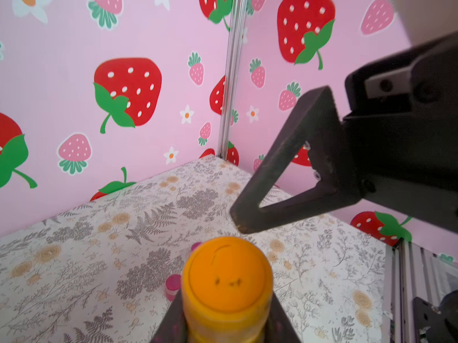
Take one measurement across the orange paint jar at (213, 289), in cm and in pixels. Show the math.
True size ≈ 3.0 cm
Endpoints: (181, 289), (272, 289)
Size in the image = 272 − 181 = 91 px
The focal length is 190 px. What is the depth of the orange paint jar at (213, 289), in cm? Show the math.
Depth = focal length × true size ÷ size in the image = 190 × 3.0 ÷ 91 = 6.3 cm
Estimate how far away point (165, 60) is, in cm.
54.2
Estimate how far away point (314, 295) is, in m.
0.396
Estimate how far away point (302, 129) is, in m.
0.093
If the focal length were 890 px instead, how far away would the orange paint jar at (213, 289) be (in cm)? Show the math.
Depth = focal length × true size ÷ size in the image = 890 × 3.0 ÷ 91 = 29.3 cm
